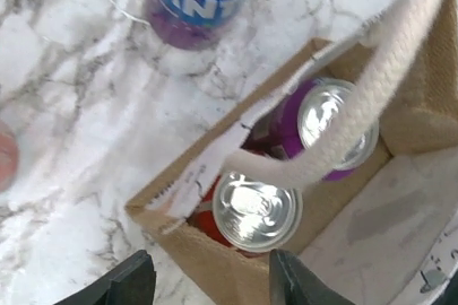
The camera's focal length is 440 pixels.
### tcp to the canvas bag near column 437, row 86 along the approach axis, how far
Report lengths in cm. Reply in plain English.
Ignoring sideways offset, the canvas bag near column 437, row 86 is ahead of the fingertips along the gripper's axis by 13.6 centimetres.

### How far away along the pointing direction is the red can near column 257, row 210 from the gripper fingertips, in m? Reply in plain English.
To be level with the red can near column 257, row 210, the gripper must still advance 0.077 metres.

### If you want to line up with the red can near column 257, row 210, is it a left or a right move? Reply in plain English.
The red can near column 257, row 210 is positioned to the gripper's right.

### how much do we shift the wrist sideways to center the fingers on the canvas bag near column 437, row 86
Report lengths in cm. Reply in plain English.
The lateral shift required before the jaws line up with the canvas bag near column 437, row 86 is 12.9 centimetres to the right.

